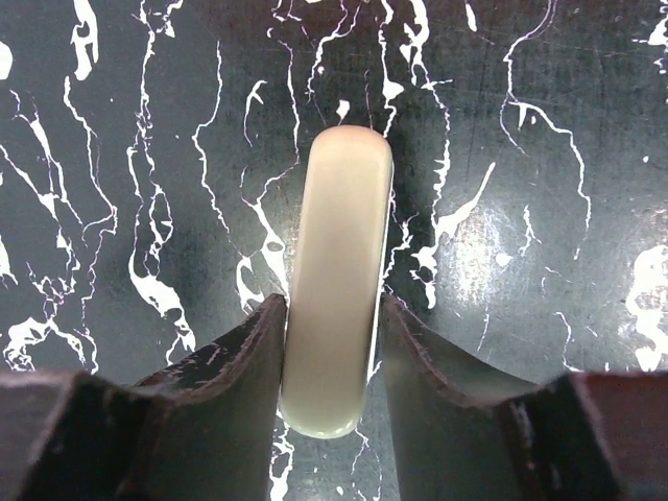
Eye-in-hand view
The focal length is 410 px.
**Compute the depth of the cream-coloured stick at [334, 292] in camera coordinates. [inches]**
5.2 in

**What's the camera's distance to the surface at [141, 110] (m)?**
0.184 m

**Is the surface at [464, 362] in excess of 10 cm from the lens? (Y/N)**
N

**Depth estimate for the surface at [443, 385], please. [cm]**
6.9 cm

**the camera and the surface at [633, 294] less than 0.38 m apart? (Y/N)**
Y

